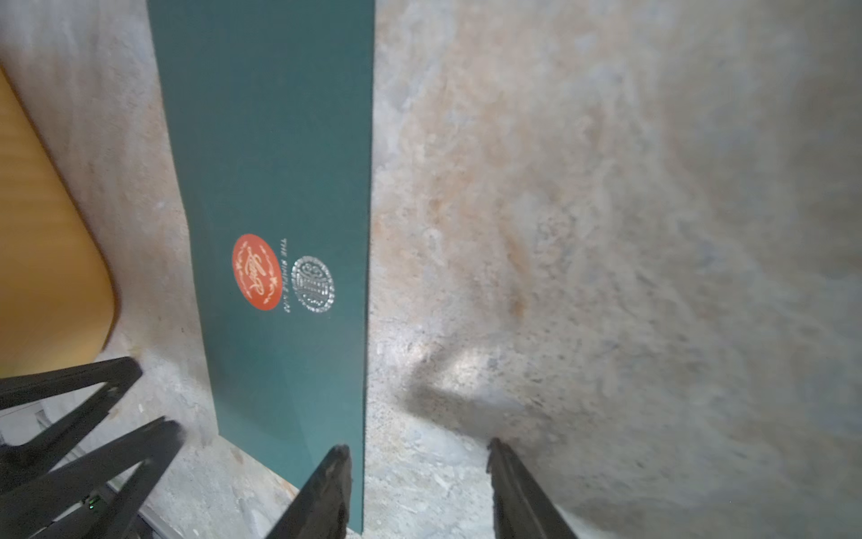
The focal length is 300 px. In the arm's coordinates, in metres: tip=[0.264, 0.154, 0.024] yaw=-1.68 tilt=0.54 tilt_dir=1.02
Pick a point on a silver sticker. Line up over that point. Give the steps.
Silver sticker: pixel (312, 283)
Spot straight below the gripper: (438, 429)
Gap right in the picture ≈ -0.054 m
Gap up in the picture ≈ 0.043 m
Picture right, in the arm's axes = (cos(yaw), sin(yaw)) = (cos(-1.68), sin(-1.68)) = (-0.109, -0.994)
Picture up, in the arm's axes = (-sin(yaw), cos(yaw)) = (0.994, -0.109)
Move = gap right · picture right + gap up · picture up = -0.054 · (-0.109, -0.994) + 0.043 · (0.994, -0.109) = (0.049, 0.049) m
Target = tip + move = (0.264, 0.154) + (0.049, 0.049) = (0.313, 0.203) m
Distance to move = √(0.049² + 0.049²) = 0.069 m
Lined up before the move (within 0.02 m)? 0.069 ≥ 0.02, so no
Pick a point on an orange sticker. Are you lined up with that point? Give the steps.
Orange sticker: pixel (256, 270)
Spot straight below the gripper: (438, 429)
Gap right in the picture ≈ -0.089 m
Gap up in the picture ≈ 0.046 m
Picture right, in the arm's axes = (cos(yaw), sin(yaw)) = (cos(-1.68), sin(-1.68)) = (-0.109, -0.994)
Picture up, in the arm's axes = (-sin(yaw), cos(yaw)) = (0.994, -0.109)
Move = gap right · picture right + gap up · picture up = -0.089 · (-0.109, -0.994) + 0.046 · (0.994, -0.109) = (0.055, 0.083) m
Target = tip + move = (0.264, 0.154) + (0.055, 0.083) = (0.319, 0.237) m
Distance to move = √(0.055² + 0.083²) = 0.100 m
Lined up (within 0.02 m)? 0.100 ≥ 0.02, so no
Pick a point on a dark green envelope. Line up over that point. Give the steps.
Dark green envelope: pixel (265, 66)
Spot straight below the gripper: (438, 429)
Gap right in the picture ≈ -0.066 m
Gap up in the picture ≈ 0.116 m
Picture right, in the arm's axes = (cos(yaw), sin(yaw)) = (cos(-1.68), sin(-1.68)) = (-0.109, -0.994)
Picture up, in the arm's axes = (-sin(yaw), cos(yaw)) = (0.994, -0.109)
Move = gap right · picture right + gap up · picture up = -0.066 · (-0.109, -0.994) + 0.116 · (0.994, -0.109) = (0.122, 0.053) m
Target = tip + move = (0.264, 0.154) + (0.122, 0.053) = (0.386, 0.207) m
Distance to move = √(0.122² + 0.053²) = 0.133 m
Lined up before the move (within 0.02 m)? 0.133 ≥ 0.02, so no
